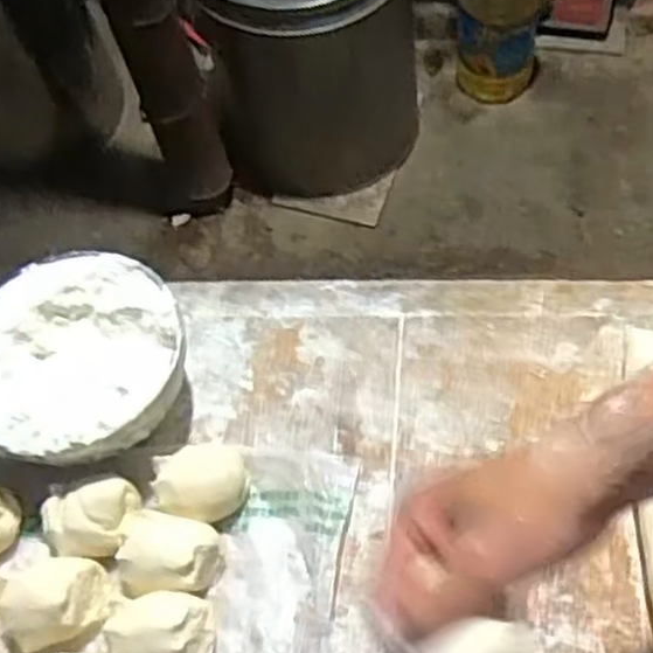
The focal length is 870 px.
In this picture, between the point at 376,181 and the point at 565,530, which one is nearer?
the point at 565,530

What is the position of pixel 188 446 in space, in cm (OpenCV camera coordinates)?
(-8.9, 7.9, 57.9)

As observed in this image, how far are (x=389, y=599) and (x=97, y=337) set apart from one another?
0.304m

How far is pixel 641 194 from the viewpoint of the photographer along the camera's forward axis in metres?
1.662

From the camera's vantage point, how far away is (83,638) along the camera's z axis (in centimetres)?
53.5

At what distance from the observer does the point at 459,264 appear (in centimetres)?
177.6

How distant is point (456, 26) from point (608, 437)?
5.301 feet

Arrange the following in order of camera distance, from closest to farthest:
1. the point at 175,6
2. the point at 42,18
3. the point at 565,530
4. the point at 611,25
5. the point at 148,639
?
1. the point at 565,530
2. the point at 148,639
3. the point at 175,6
4. the point at 42,18
5. the point at 611,25

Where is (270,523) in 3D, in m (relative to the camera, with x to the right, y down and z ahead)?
(-0.035, 0.127, 0.559)

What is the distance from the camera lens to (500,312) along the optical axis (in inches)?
24.12

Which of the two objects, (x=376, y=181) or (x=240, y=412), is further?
(x=376, y=181)

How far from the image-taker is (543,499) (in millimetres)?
340

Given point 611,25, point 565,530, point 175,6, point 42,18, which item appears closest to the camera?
point 565,530

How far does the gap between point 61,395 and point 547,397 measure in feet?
1.024

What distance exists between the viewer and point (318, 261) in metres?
1.768

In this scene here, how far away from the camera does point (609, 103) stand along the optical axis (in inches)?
72.37

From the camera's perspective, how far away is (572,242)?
1.762 meters

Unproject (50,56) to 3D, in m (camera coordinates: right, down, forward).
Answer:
(-0.524, -0.516, 1.780)

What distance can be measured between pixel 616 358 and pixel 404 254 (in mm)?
1204

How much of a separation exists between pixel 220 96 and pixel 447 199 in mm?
509

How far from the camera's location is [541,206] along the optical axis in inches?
69.57

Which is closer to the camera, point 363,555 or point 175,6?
point 363,555

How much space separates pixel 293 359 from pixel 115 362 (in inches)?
4.82
